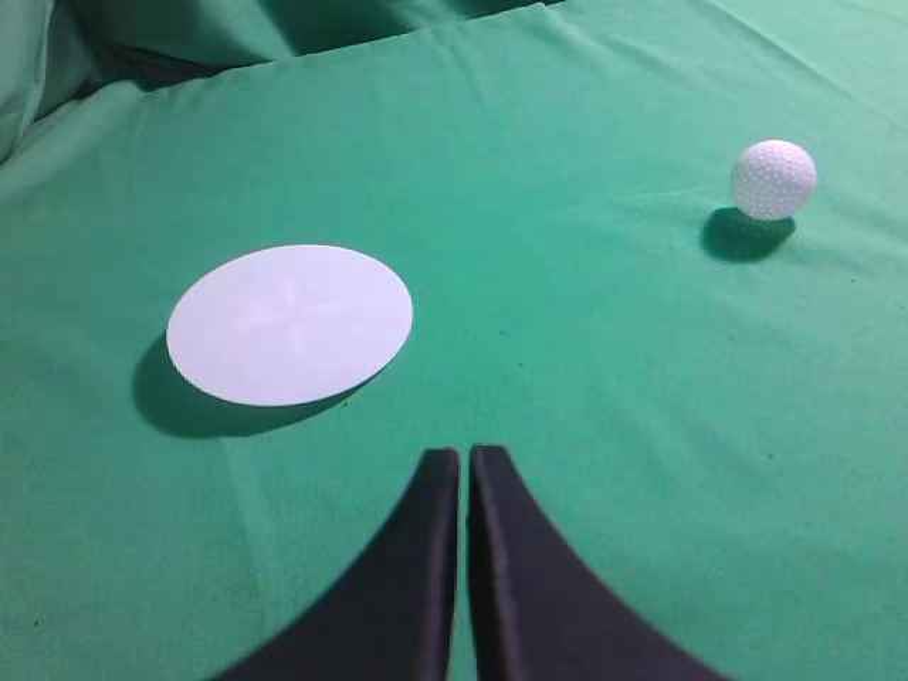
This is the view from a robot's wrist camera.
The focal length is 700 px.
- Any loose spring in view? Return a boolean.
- False
- What forward advance puts the fingertips level with the flat white round plate?
- 22.2 cm
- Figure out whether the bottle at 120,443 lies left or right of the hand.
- Bottle not visible
- Locate the ball and estimate the distance from the camera (centimeters).
- 773,179, 34.8 cm
